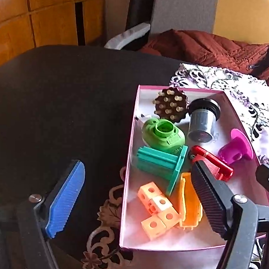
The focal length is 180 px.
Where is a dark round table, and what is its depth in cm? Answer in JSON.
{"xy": [48, 99], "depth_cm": 38.3}
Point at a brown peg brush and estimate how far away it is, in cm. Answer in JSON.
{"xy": [170, 103], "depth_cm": 29.1}
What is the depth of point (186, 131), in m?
0.30
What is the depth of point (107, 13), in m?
1.34
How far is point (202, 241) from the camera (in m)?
0.16
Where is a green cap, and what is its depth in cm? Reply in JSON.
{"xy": [163, 132], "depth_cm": 24.3}
